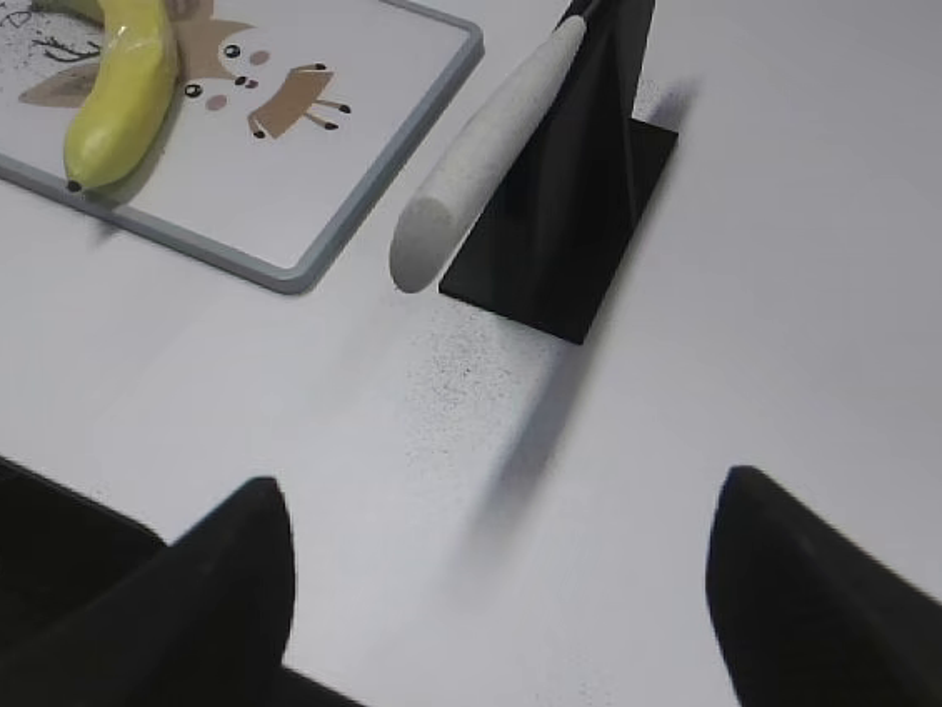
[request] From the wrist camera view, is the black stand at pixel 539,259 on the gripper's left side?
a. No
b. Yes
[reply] a. No
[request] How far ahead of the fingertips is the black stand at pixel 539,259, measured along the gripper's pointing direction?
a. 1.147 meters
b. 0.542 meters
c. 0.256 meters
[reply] c. 0.256 meters
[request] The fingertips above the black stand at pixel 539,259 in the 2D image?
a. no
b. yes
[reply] a. no
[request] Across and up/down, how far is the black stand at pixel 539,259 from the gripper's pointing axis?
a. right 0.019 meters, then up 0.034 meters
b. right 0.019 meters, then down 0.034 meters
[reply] b. right 0.019 meters, then down 0.034 meters
